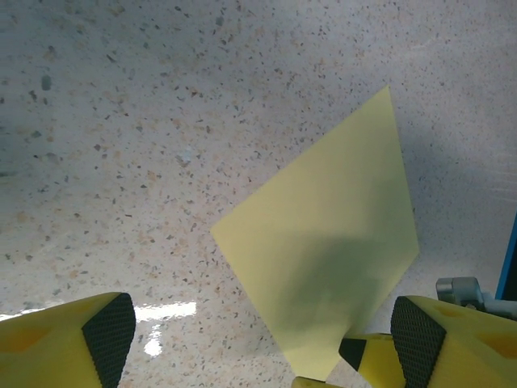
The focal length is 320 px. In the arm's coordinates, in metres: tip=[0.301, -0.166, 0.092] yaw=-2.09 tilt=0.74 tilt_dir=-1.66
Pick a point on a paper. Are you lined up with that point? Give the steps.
Paper: pixel (320, 244)
Spot straight below the gripper: (157, 238)
Gap right in the image ≈ 0.122 m
Gap up in the image ≈ -0.030 m
Image right, in the arm's axes = (cos(yaw), sin(yaw)) = (cos(-2.09), sin(-2.09)) = (-0.496, -0.868)
Image up, in the arm's axes = (-sin(yaw), cos(yaw)) = (0.868, -0.496)
Move = gap right × image right + gap up × image up = 0.122 × (-0.496, -0.868) + (-0.030) × (0.868, -0.496) = (-0.087, -0.091) m
New position = tip + move = (0.301, -0.166) + (-0.087, -0.091) = (0.214, -0.257) m
Length of the move = √((-0.087)² + (-0.091)²) = 0.126 m
Lined up (within 0.02 m)? 0.126 ≥ 0.02, so no
